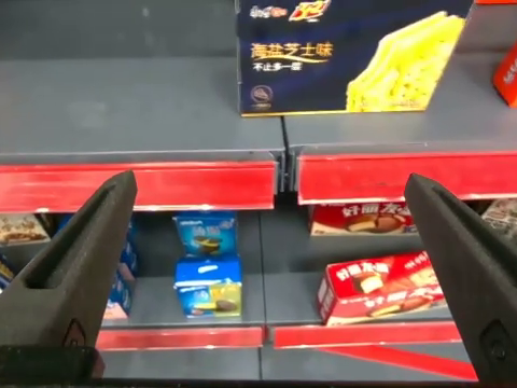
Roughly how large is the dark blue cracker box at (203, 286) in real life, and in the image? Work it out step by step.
Actual size: about 9.6 cm
Edge pixels: (175, 287), (240, 285)
Apparent size = sqrt((240 - 175)^2 + (287 - 285)^2) = 65 px
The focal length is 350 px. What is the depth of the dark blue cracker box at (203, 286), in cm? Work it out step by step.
Distance = focal length * actual size / apparent size = 350 * 9.6 / 65 = 51.7 cm
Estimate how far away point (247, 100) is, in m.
0.281
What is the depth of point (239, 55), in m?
0.249
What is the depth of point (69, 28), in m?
0.388
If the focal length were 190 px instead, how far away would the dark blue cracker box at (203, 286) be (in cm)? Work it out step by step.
Distance = focal length * actual size / apparent size = 190 * 9.6 / 65 = 28.1 cm
